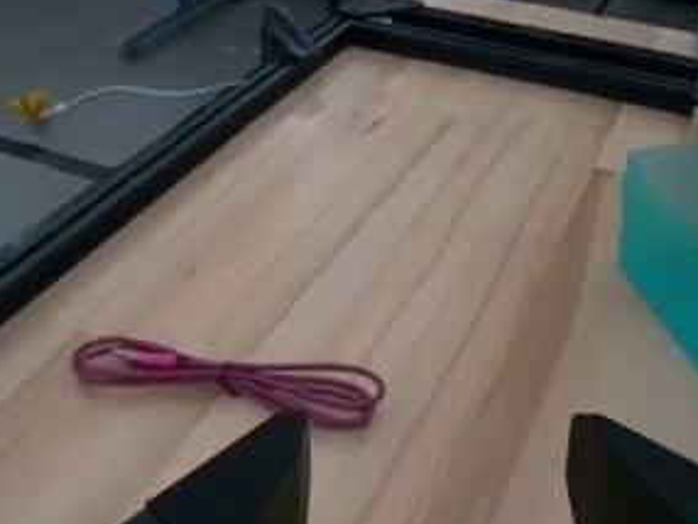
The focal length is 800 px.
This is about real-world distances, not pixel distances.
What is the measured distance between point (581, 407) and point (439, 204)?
0.189 meters

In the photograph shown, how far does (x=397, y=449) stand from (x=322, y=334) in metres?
0.088

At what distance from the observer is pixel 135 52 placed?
294.2 cm

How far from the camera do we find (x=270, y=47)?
70.8cm

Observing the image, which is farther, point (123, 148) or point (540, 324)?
point (123, 148)

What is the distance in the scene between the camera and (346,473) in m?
0.350

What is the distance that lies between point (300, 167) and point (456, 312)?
0.182 meters

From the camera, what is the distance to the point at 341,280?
18.20 inches

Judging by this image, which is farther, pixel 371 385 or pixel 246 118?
pixel 246 118

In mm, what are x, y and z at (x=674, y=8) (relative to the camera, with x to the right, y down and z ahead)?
(1252, -971, 3059)

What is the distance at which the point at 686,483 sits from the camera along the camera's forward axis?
8.0cm

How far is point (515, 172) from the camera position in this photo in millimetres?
561

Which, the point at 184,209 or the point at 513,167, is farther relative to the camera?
the point at 513,167

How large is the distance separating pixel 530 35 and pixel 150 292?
17.52 inches

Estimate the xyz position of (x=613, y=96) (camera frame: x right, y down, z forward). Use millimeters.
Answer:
(220, -137, 660)

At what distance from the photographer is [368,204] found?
1.726 feet

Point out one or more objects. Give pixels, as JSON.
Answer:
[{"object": "magenta cable", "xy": [231, 375]}]

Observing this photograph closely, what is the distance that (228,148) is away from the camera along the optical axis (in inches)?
23.02
